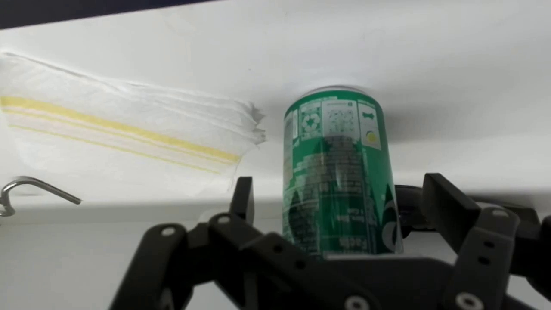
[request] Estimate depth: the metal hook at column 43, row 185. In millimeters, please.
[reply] 308 millimeters
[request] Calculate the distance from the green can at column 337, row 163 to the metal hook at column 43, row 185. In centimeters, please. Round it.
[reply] 31 centimeters
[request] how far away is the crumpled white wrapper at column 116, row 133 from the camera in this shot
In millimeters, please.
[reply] 214 millimeters
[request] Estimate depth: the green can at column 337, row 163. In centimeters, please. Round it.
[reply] 15 centimeters
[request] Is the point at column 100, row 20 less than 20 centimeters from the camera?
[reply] Yes
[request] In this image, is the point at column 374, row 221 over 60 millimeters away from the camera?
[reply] Yes
